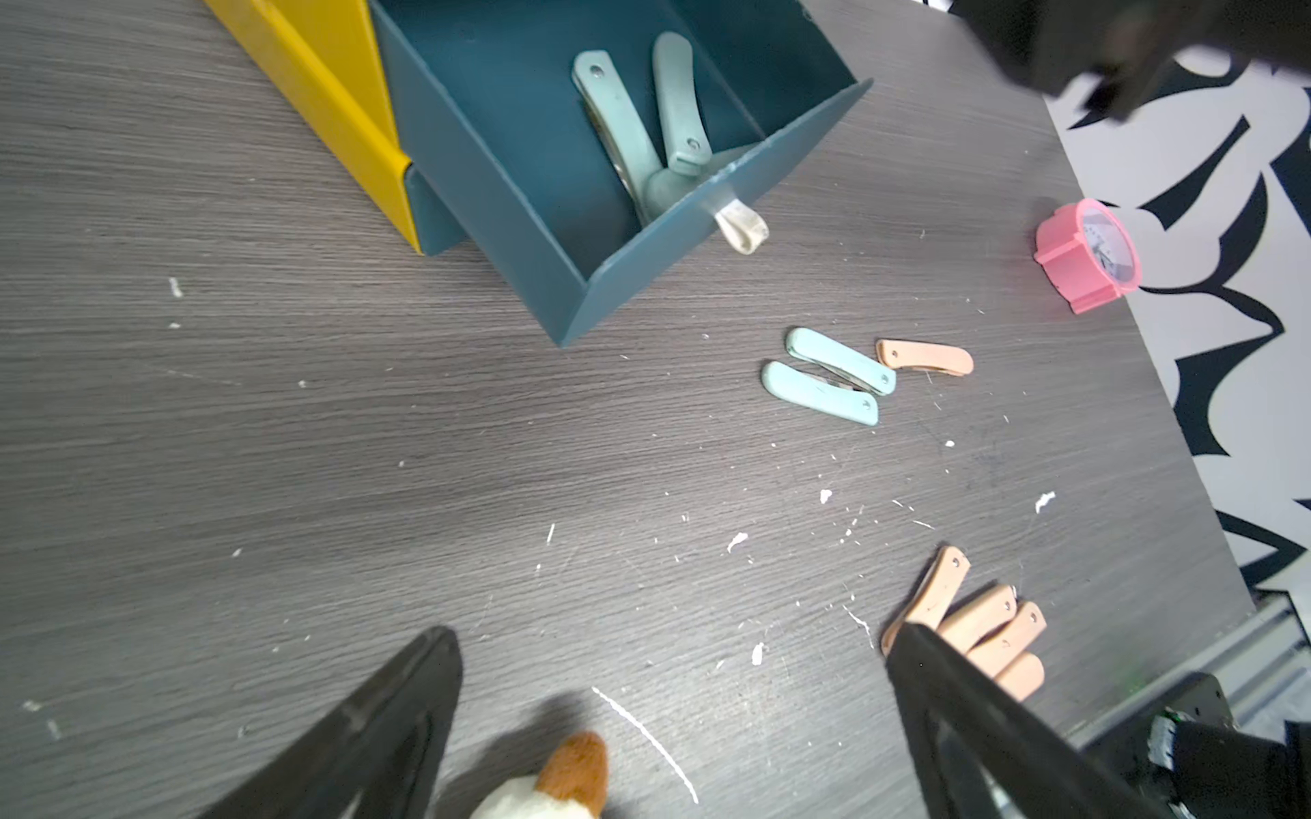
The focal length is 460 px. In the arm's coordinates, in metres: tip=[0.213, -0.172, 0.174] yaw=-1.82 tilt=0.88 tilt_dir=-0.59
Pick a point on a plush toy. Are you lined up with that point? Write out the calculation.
Plush toy: at (567, 792)
Spot straight below the gripper: (550, 604)
Error right in the image ≈ 0.007 m
Error up in the image ≈ -0.065 m
Image right, in the arm's axes = (cos(yaw), sin(yaw)) = (cos(-1.82), sin(-1.82)) = (-0.247, -0.969)
Image up, in the arm's axes = (-sin(yaw), cos(yaw)) = (0.969, -0.247)
Move = error right × image right + error up × image up = 0.007 × (-0.247, -0.969) + (-0.065) × (0.969, -0.247) = (-0.065, 0.009) m
New position = tip + move = (0.213, -0.172) + (-0.065, 0.009) = (0.148, -0.163) m
Length of the move = √((-0.065)² + 0.009²) = 0.066 m
Lined up (within 0.02 m)? 0.066 ≥ 0.02, so no
